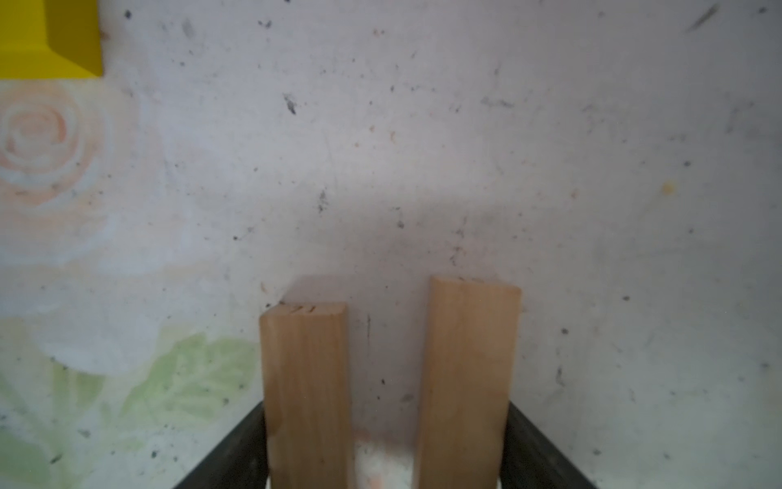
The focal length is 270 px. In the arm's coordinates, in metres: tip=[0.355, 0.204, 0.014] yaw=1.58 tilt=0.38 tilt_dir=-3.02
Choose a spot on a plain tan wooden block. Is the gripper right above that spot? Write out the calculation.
Plain tan wooden block: at (310, 439)
Where the gripper would land: (381, 410)
Offset right in the image ≈ -0.020 m
Offset up in the image ≈ 0.003 m
Image right, in the arm's axes = (cos(yaw), sin(yaw)) = (cos(1.58), sin(1.58)) = (-0.009, 1.000)
Image up, in the arm's axes = (-sin(yaw), cos(yaw)) = (-1.000, -0.009)
Move = offset right * image right + offset up * image up = -0.020 * (-0.009, 1.000) + 0.003 * (-1.000, -0.009) = (-0.003, -0.020) m
New position = tip + move = (0.355, 0.204) + (-0.003, -0.020) = (0.352, 0.184) m
Distance to move = sqrt((-0.003)^2 + (-0.020)^2) = 0.02022 m
Lined up (within 0.02 m)? 0.02022 >= 0.02, so no
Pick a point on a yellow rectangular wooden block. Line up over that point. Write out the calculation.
Yellow rectangular wooden block: at (66, 36)
Where the gripper would land: (381, 410)
Offset right in the image ≈ -0.090 m
Offset up in the image ≈ 0.113 m
Image right, in the arm's axes = (cos(yaw), sin(yaw)) = (cos(1.58), sin(1.58)) = (-0.009, 1.000)
Image up, in the arm's axes = (-sin(yaw), cos(yaw)) = (-1.000, -0.009)
Move = offset right * image right + offset up * image up = -0.090 * (-0.009, 1.000) + 0.113 * (-1.000, -0.009) = (-0.112, -0.091) m
New position = tip + move = (0.355, 0.204) + (-0.112, -0.091) = (0.243, 0.113) m
Distance to move = sqrt((-0.112)^2 + (-0.091)^2) = 0.144 m
Lined up already (within 0.02 m)? 0.144 >= 0.02, so no
